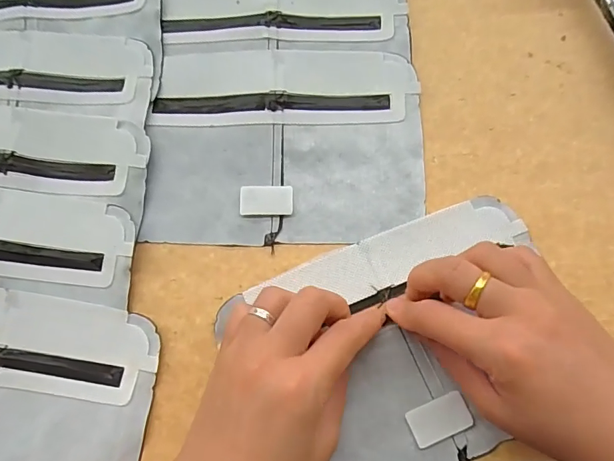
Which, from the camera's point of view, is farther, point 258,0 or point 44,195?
point 258,0

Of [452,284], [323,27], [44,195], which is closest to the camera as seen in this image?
[452,284]

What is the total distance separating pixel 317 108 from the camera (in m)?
0.281

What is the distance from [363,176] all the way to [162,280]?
0.140 metres

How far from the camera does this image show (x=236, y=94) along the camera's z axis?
0.283 meters

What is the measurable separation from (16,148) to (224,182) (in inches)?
5.42

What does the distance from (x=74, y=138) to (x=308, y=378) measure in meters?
0.214

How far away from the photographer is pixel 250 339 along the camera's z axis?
21.1 cm

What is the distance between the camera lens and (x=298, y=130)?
27.6 cm

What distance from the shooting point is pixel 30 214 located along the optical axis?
10.31 inches

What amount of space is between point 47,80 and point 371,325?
0.266 meters

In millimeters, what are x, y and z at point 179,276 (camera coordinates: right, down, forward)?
(-78, 28, 261)

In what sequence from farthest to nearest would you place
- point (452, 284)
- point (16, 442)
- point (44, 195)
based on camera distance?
point (44, 195), point (16, 442), point (452, 284)

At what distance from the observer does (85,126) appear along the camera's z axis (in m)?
0.275

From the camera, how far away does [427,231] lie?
0.260m

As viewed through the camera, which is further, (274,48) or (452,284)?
(274,48)

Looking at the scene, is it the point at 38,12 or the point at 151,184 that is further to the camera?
the point at 38,12

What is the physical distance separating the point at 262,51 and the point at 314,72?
0.038m

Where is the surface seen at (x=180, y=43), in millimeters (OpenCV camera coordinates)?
(-88, -130, 296)

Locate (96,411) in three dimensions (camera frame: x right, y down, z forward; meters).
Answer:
(-0.116, 0.099, 0.234)

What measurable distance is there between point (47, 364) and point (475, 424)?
24.4 cm

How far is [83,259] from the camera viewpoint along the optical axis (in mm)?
257

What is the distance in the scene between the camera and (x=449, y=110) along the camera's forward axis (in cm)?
28.1
